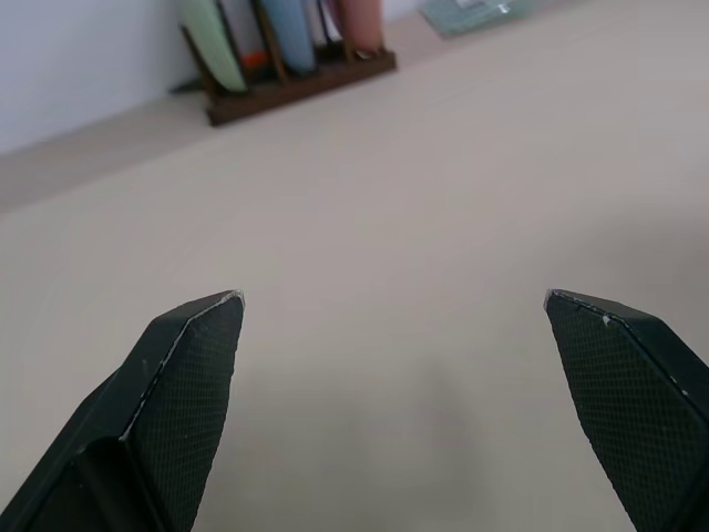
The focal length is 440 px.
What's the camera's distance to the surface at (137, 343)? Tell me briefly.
Estimated at 7.0cm.

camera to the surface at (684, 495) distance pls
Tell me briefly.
About 6.1cm from the camera.

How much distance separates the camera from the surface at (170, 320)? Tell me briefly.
About 7.4cm from the camera.

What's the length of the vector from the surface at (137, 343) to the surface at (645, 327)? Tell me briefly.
Around 8.4cm, point to point.

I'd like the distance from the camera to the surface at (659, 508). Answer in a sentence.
That's 6.5cm.

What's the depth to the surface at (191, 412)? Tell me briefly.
7.1cm or so.

